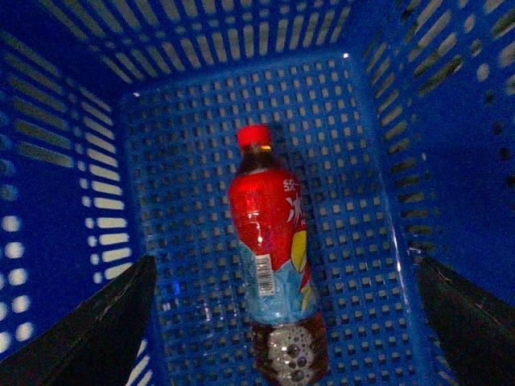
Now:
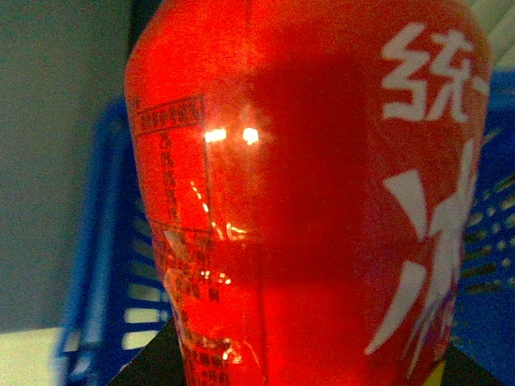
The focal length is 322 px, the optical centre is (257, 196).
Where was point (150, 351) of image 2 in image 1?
on the gripper
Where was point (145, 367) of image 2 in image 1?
on the gripper
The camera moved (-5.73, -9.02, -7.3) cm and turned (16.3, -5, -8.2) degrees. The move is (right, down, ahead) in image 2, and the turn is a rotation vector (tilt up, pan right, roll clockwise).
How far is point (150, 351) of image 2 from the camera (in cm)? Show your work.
Same point in image 1: it moves with the camera, so can't triangulate
Depth by eye ≈ 7.5 cm
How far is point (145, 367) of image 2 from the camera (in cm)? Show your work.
Same point in image 1: it moves with the camera, so can't triangulate
Depth by eye ≈ 7.0 cm
